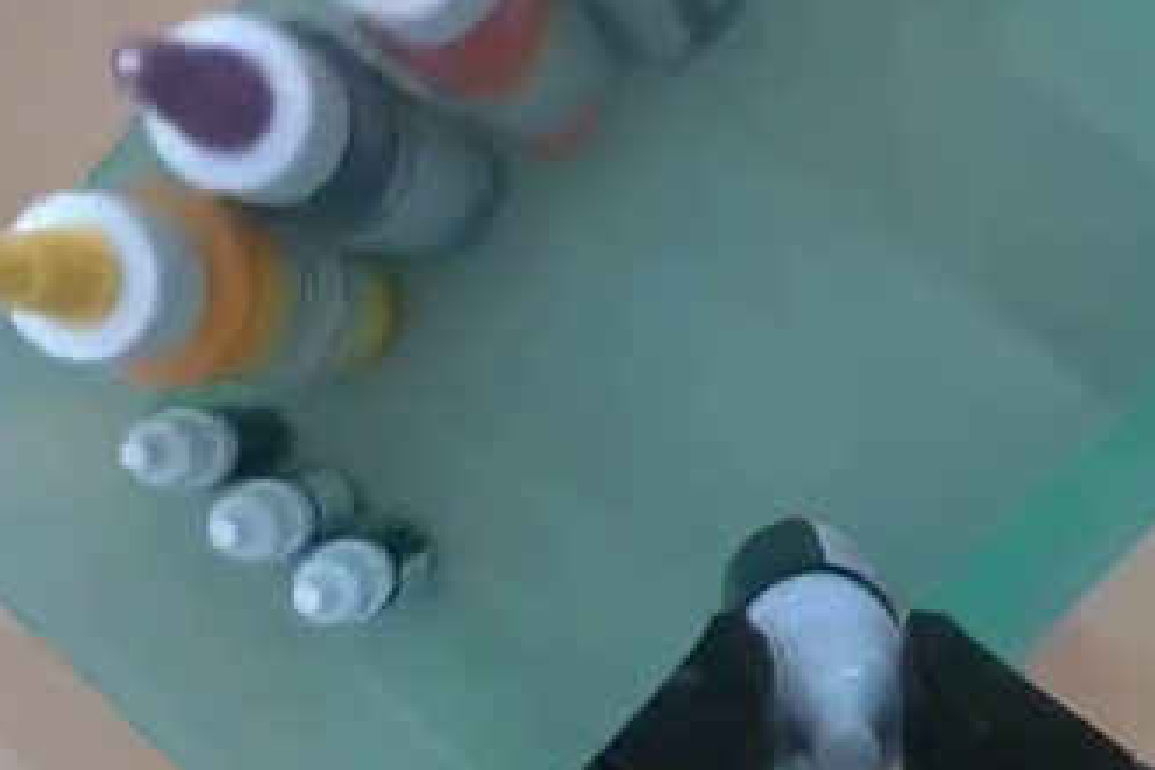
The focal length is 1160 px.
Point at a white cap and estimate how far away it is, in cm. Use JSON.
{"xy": [260, 516], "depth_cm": 25.1}
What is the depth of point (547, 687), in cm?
27.9
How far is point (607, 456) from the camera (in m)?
0.272
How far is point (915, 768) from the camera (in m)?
0.100
